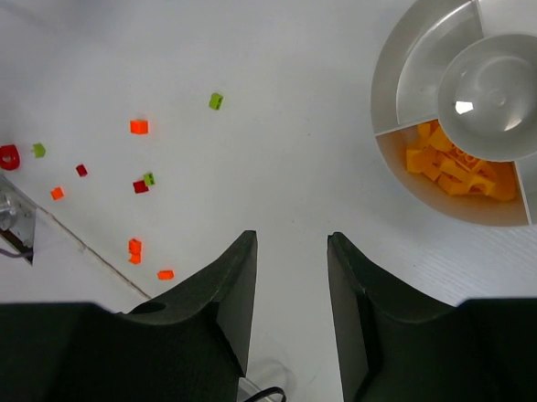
If the small orange-yellow lego at (x=459, y=173) is towed to the right on screen, is it being pulled toward the green brick at (x=215, y=102)?
=> no
Answer false or true: in the wrist camera view, the gripper is to the right of the small orange-yellow lego at (x=459, y=173).
=> false
If objects in the photo were listed from top to bottom, which of the green brick at (x=215, y=102) or the small orange-yellow lego at (x=459, y=173) would come later?
=> the small orange-yellow lego
